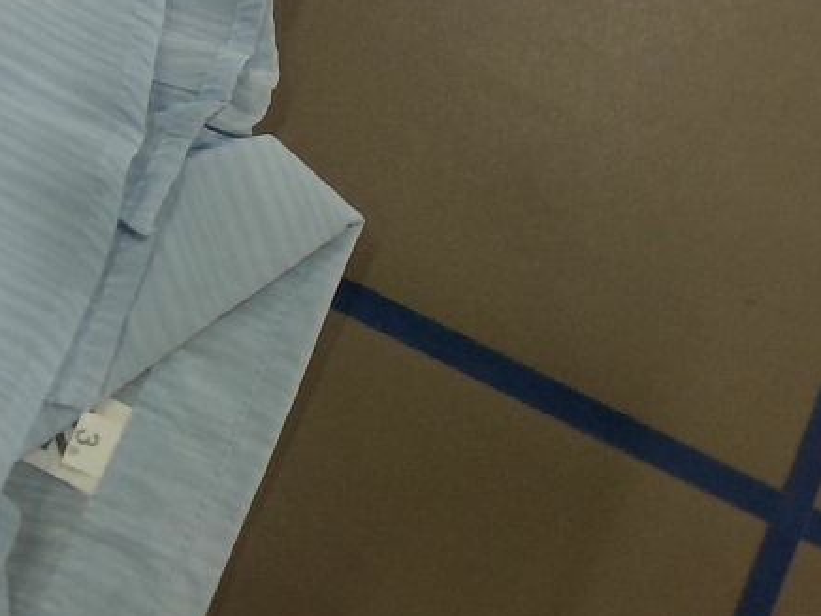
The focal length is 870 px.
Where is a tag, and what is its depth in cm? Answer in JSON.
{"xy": [76, 454], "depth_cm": 24.0}
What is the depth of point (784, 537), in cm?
25.0
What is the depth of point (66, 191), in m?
0.248
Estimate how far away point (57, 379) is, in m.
0.241
